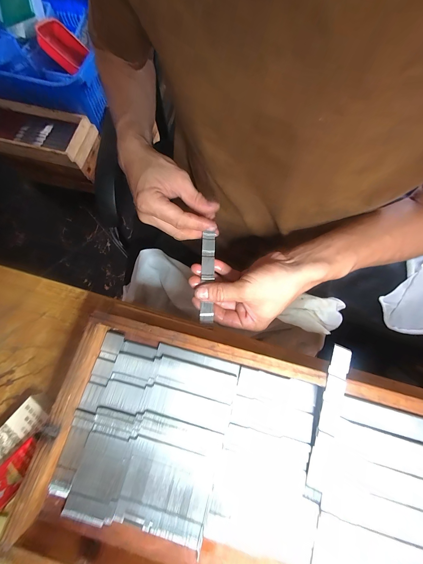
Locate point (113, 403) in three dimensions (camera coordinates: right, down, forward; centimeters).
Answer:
(-9.3, 11.6, 22.0)

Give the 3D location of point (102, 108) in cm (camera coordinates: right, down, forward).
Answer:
(-48.2, -76.9, 102.1)

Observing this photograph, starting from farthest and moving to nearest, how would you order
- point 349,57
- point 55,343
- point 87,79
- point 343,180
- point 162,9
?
point 87,79 → point 55,343 → point 343,180 → point 162,9 → point 349,57

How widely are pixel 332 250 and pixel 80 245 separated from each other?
1139mm

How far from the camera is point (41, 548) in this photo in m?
0.180

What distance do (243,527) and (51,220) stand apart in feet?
4.515

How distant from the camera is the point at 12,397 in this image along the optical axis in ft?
0.856

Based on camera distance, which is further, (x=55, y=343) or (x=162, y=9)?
(x=55, y=343)

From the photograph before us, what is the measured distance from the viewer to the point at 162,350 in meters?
0.237

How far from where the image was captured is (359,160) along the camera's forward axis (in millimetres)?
220

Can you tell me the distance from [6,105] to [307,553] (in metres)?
1.601

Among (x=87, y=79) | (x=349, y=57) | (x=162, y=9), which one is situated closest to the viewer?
(x=349, y=57)

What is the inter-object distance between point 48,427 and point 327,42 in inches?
14.41

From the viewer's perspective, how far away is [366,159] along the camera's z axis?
0.219m

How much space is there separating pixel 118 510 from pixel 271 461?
140 millimetres

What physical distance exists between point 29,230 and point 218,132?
1.252 metres

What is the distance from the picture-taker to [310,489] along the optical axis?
0.200 metres

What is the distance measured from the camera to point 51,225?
3.837 ft

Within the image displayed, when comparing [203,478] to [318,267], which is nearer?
[203,478]

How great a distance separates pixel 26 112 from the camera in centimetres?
101.2

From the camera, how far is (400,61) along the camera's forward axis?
0.157m

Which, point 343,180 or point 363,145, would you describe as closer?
point 363,145

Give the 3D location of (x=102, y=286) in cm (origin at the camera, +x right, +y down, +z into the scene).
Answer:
(-49.6, 2.0, 105.1)
